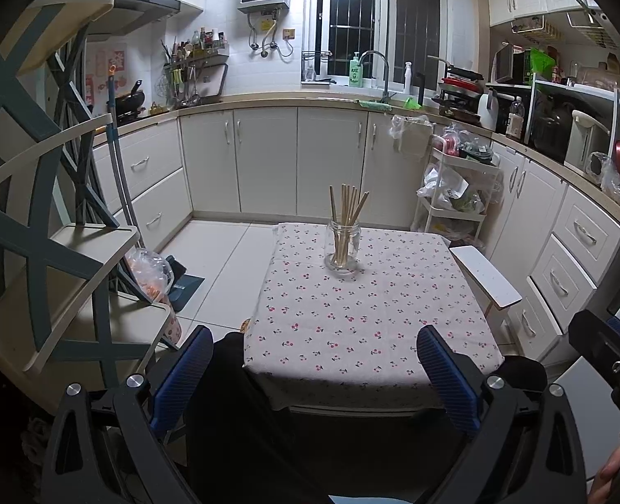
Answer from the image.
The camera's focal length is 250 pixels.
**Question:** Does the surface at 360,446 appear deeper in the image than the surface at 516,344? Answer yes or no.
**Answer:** No

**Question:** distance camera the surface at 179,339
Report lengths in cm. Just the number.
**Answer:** 89.5

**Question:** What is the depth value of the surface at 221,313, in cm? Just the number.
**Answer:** 103.3

